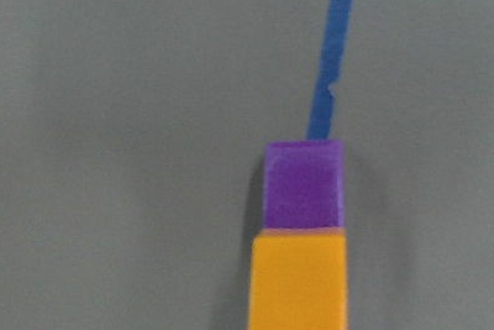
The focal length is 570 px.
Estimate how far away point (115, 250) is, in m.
0.270
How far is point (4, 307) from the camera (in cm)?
27.3
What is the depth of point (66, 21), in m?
0.274
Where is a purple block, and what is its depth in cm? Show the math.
Pixel: (304, 169)
Edge pixels: (265, 185), (343, 183)
Span in the image = √((343 - 265)² + (185 - 183)²) = 78 px
True span ≈ 3.2 cm
Depth = focal length · true span / span in the image = 570 · 3.2 / 78 = 23.4 cm
